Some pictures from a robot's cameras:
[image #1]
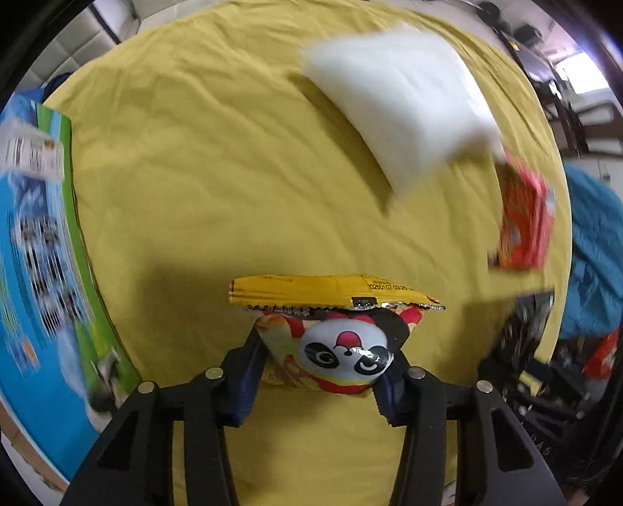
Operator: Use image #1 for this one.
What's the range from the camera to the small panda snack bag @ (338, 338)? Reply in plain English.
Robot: The camera's distance to the small panda snack bag @ (338, 338) comes out to 2.9in.
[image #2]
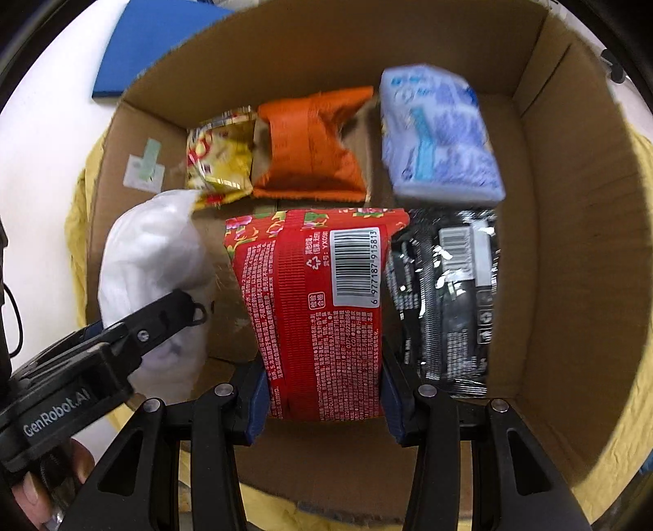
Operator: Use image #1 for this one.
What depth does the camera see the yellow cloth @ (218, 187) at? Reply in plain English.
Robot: The camera is separated from the yellow cloth @ (218, 187) by 5.1in.
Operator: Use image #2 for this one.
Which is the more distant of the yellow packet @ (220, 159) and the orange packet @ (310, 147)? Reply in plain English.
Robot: Seen from the camera, of the yellow packet @ (220, 159) and the orange packet @ (310, 147) the further one is the yellow packet.
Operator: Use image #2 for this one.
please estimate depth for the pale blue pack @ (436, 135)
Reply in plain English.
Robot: Along the camera's viewing axis, the pale blue pack @ (436, 135) is 3.9in out.
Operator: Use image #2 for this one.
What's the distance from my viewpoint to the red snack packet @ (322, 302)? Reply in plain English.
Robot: The red snack packet @ (322, 302) lies at roughly 3.3in from the camera.
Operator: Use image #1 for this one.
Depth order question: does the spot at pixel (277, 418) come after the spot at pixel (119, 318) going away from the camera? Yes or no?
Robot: Yes
